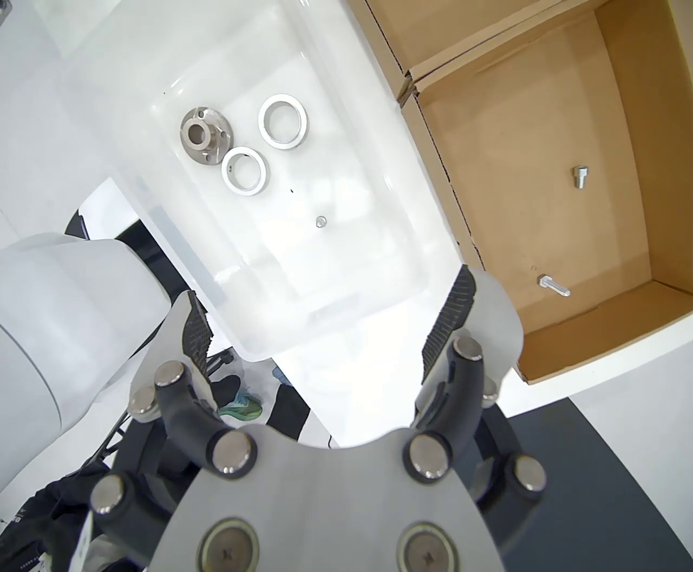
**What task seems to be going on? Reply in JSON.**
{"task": "sorting or moving small parts between a plastic bin and a cardboard box"}

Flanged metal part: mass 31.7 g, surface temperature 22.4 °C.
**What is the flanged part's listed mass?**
31.7 g

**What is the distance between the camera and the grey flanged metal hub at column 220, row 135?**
26.3 cm

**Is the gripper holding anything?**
No, it's empty.

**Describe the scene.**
A two-fingered gripper is held open above a work surface with a translucent plastic bin and an open cardboard box. The bin holds a flanged metal part, two white rings and a tiny round metal piece, while the box holds two silver bolts. Part of a white machine or robot arm shows at the left.

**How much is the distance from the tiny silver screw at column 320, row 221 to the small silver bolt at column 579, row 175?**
28.2 cm

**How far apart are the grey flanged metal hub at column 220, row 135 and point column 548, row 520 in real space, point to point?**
111.4 cm

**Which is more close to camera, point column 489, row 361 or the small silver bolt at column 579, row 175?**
point column 489, row 361

